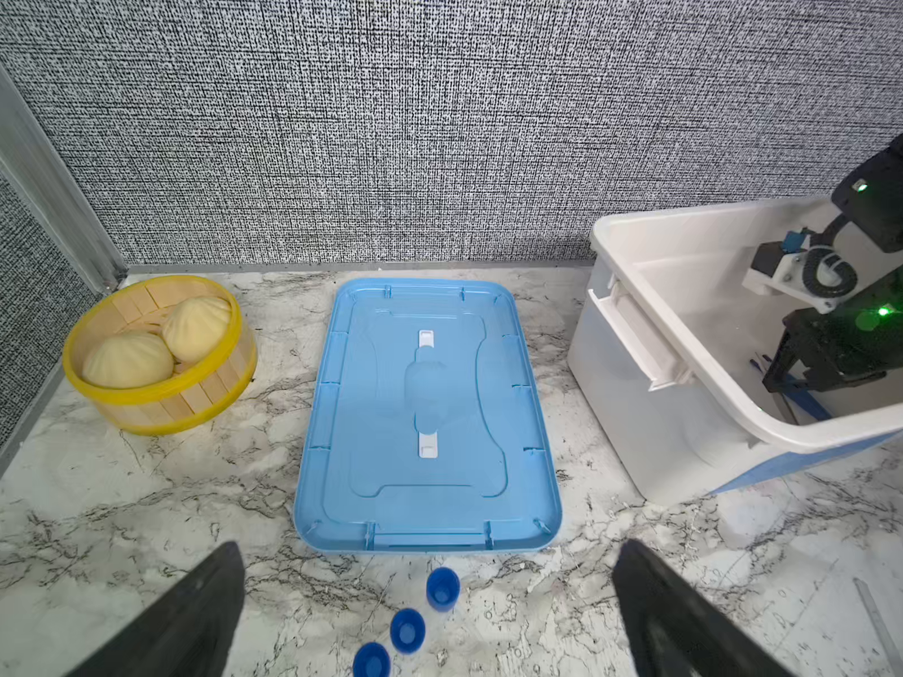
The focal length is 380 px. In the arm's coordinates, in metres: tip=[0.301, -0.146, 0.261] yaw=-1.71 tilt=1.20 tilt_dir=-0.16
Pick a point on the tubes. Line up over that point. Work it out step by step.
Tubes: at (407, 631)
Where the gripper would land: (410, 630)
Error right in the image: about -0.001 m
Error up in the image: about 0.000 m
Image right, in the arm's axes = (cos(yaw), sin(yaw)) = (cos(-1.71), sin(-1.71)) = (-0.139, -0.990)
Image up, in the arm's axes = (-sin(yaw), cos(yaw)) = (0.990, -0.139)
Move = error right * image right + error up * image up = -0.001 * (-0.139, -0.990) + 0.000 * (0.990, -0.139) = (0.000, 0.001) m
New position = tip + move = (0.301, -0.146) + (0.000, 0.001) = (0.301, -0.145) m
Distance to move = sqrt(0.000^2 + 0.001^2) = 0.001 m
Already lined up (within 0.02 m)? 0.001 < 0.02, so yes
